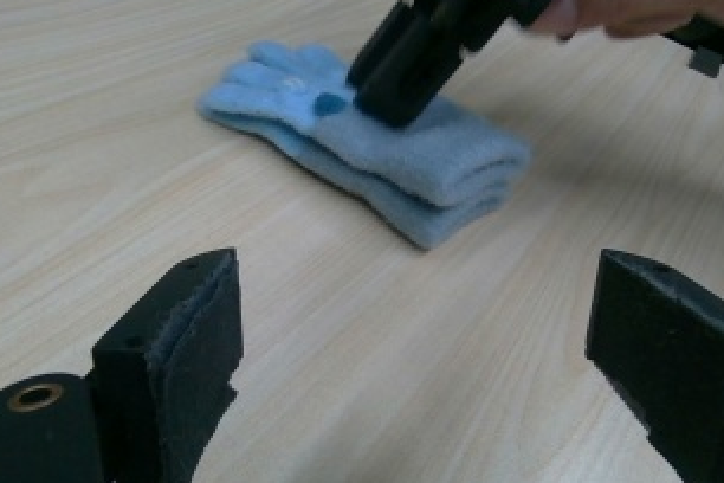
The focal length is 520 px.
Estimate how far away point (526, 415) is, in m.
0.157
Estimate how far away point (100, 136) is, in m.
0.201
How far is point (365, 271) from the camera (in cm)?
18.2
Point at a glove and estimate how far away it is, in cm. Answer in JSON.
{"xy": [391, 162], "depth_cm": 18.7}
